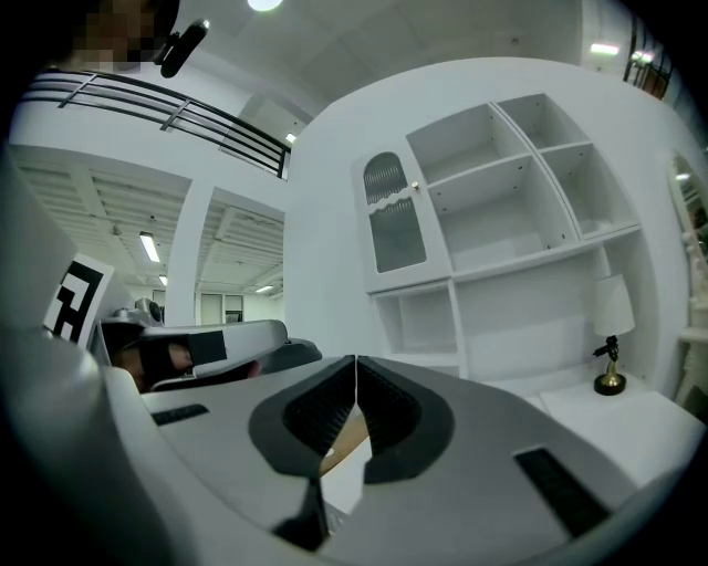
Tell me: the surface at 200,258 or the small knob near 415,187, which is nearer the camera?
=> The small knob near 415,187.
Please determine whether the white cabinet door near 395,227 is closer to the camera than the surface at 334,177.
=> Yes.
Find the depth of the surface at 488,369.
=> 52.0 cm.
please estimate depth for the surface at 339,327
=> 103.9 cm.
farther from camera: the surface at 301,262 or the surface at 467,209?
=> The surface at 301,262.
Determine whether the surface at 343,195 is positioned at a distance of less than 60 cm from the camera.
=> No.
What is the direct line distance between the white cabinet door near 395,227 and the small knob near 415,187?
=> 15.7 cm.
